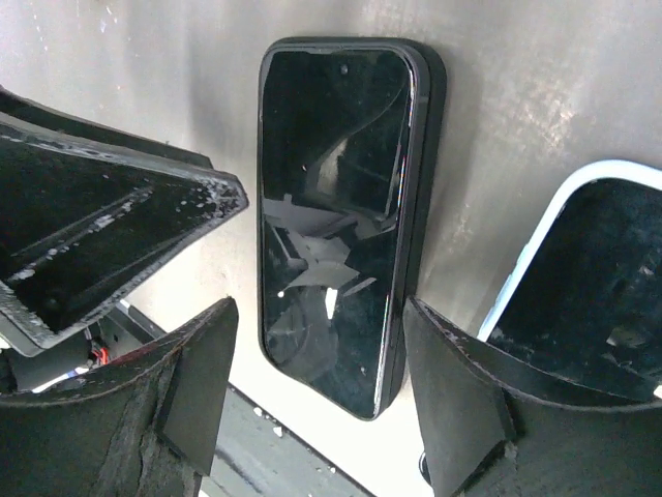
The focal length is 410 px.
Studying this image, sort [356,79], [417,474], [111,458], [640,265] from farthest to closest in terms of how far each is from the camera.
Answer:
[417,474]
[356,79]
[640,265]
[111,458]

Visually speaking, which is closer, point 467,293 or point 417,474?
point 467,293

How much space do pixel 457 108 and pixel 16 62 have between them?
312 millimetres

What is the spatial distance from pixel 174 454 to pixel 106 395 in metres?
0.03

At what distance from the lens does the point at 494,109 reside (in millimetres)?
129

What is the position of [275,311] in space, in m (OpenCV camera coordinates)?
(-0.026, 0.028, 0.191)

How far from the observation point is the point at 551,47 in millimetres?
116

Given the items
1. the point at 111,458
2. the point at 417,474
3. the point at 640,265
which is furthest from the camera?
the point at 417,474

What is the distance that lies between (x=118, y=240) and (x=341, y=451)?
158 millimetres

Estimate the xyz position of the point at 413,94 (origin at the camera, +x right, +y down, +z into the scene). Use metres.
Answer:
(0.025, -0.049, 0.125)

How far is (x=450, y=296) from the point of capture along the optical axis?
0.513 ft

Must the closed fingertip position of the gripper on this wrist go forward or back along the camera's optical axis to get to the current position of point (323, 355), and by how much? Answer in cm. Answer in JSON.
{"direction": "forward", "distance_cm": 3.1}

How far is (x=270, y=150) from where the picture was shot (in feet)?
0.54

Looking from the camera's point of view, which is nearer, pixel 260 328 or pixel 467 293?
pixel 467 293

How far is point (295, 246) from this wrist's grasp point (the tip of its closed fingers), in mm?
33

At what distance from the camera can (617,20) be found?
0.11 meters

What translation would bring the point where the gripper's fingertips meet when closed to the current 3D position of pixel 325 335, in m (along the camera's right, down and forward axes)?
(0.001, 0.016, 0.027)

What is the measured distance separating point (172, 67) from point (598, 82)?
0.601ft

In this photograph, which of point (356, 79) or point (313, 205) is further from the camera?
point (313, 205)

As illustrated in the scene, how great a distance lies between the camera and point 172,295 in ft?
0.85

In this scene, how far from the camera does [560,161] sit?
124mm

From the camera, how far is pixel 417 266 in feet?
0.51

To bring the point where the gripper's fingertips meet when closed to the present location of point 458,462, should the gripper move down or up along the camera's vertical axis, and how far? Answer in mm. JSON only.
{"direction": "down", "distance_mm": 27}

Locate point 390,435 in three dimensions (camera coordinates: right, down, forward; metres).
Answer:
(0.029, 0.088, 0.194)

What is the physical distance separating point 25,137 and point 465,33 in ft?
0.43

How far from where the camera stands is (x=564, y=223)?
0.386 feet

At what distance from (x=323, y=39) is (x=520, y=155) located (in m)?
0.08
